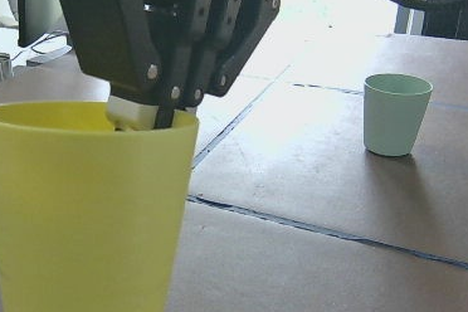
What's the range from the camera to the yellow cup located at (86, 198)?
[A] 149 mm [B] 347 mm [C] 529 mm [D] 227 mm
D
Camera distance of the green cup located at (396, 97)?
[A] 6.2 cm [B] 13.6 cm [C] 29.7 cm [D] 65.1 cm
D
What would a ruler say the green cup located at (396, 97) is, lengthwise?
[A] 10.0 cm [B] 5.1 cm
A
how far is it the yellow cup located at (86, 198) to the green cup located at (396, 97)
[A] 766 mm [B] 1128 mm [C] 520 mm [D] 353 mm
C
